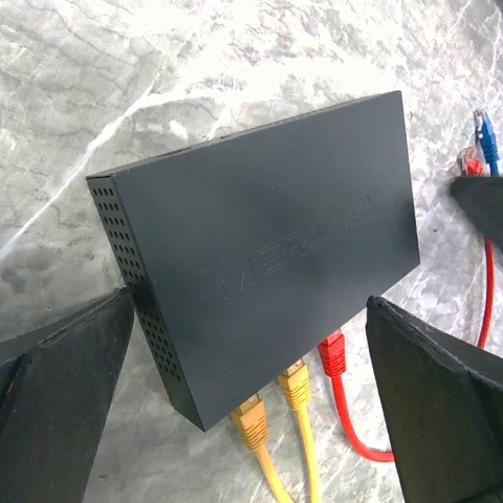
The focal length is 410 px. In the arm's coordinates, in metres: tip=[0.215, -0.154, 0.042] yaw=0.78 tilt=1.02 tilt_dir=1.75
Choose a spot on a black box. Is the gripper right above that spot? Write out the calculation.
Black box: at (265, 241)
Going straight down, the gripper lands at: (234, 299)
Gap right in the picture ≈ 0.015 m
Gap up in the picture ≈ 0.022 m
Picture right, in the arm's axes = (cos(yaw), sin(yaw)) = (cos(0.78), sin(0.78)) = (0.711, 0.703)
Picture up, in the arm's axes = (-sin(yaw), cos(yaw)) = (-0.703, 0.711)
Move = gap right · picture right + gap up · picture up = 0.015 · (0.711, 0.703) + 0.022 · (-0.703, 0.711) = (-0.005, 0.026) m
New position = tip + move = (0.215, -0.154) + (-0.005, 0.026) = (0.210, -0.128) m
Distance to move = √((-0.005)² + 0.026²) = 0.026 m
Lined up (within 0.02 m)? 0.026 ≥ 0.02, so no
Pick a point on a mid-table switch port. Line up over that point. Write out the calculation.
Mid-table switch port: at (294, 369)
Going straight down, the gripper lands at: (234, 299)
Gap right in the picture ≈ 0.044 m
Gap up in the picture ≈ -0.041 m
Picture right, in the arm's axes = (cos(yaw), sin(yaw)) = (cos(0.78), sin(0.78)) = (0.711, 0.703)
Picture up, in the arm's axes = (-sin(yaw), cos(yaw)) = (-0.703, 0.711)
Move = gap right · picture right + gap up · picture up = 0.044 · (0.711, 0.703) + (-0.041) · (-0.703, 0.711) = (0.060, 0.002) m
New position = tip + move = (0.215, -0.154) + (0.060, 0.002) = (0.275, -0.152) m
Distance to move = √(0.060² + 0.002²) = 0.060 m
Already lined up (within 0.02 m)? 0.060 ≥ 0.02, so no
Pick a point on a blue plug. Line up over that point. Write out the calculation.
Blue plug: at (484, 128)
Going straight down, the gripper lands at: (234, 299)
Gap right in the picture ≈ 0.255 m
Gap up in the picture ≈ 0.102 m
Picture right, in the arm's axes = (cos(yaw), sin(yaw)) = (cos(0.78), sin(0.78)) = (0.711, 0.703)
Picture up, in the arm's axes = (-sin(yaw), cos(yaw)) = (-0.703, 0.711)
Move = gap right · picture right + gap up · picture up = 0.255 · (0.711, 0.703) + 0.102 · (-0.703, 0.711) = (0.110, 0.252) m
New position = tip + move = (0.215, -0.154) + (0.110, 0.252) = (0.325, 0.098) m
Distance to move = √(0.110² + 0.252²) = 0.275 m
Already lined up (within 0.02 m)? 0.275 ≥ 0.02, so no
